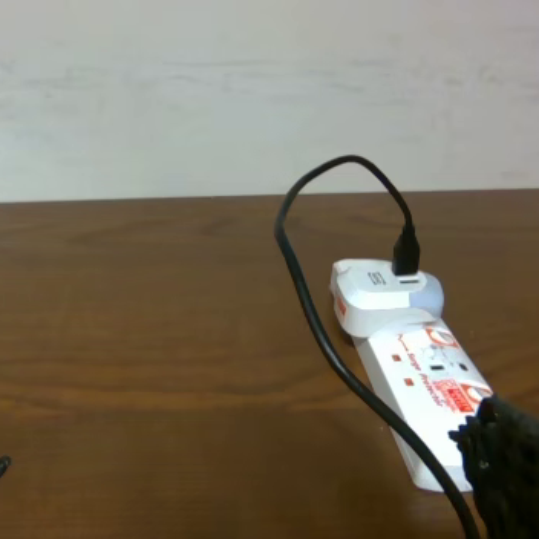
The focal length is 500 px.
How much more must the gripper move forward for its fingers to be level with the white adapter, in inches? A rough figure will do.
The white adapter is 7 inches ahead.
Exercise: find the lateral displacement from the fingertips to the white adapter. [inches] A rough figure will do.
That's 5 inches to the right.
